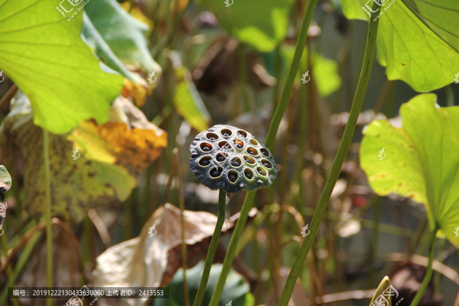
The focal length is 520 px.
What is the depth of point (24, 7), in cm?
74.2
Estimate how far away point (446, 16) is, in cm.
73.2
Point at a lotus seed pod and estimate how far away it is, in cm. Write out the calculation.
Pixel: (231, 160)
Edges: (189, 147), (276, 174)
Apparent size = √((276 − 189)² + (174 − 147)²) = 91 px
Actual size ≈ 9.8 cm
Depth = focal length × actual size / apparent size = 520 × 9.8 / 91 = 56.0 cm
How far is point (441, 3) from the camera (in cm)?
73.7
